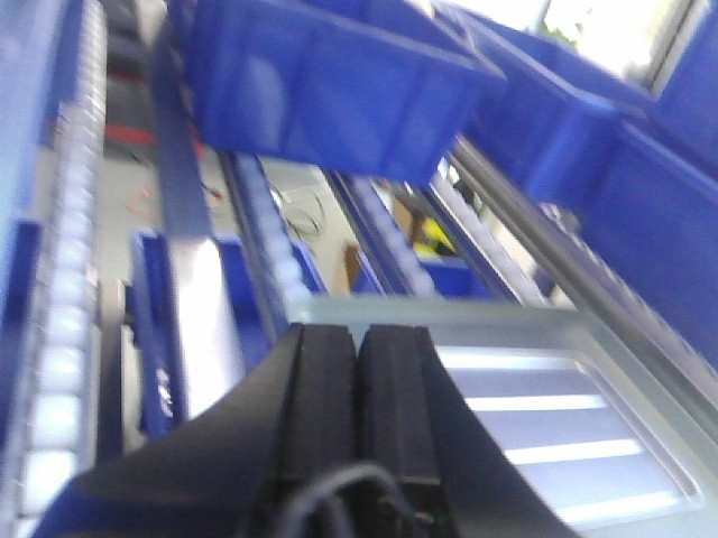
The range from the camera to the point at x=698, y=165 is 28.0 inches.
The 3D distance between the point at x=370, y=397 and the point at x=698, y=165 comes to 30.5 inches.
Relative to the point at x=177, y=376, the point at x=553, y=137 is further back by 15.0 inches.
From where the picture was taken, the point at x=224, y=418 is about 3.1 inches away.
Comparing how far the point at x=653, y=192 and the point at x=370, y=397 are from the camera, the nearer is the point at x=370, y=397.
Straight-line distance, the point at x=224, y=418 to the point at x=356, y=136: 22.8 inches.
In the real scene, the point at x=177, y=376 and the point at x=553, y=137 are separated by 23.2 inches, point to point.
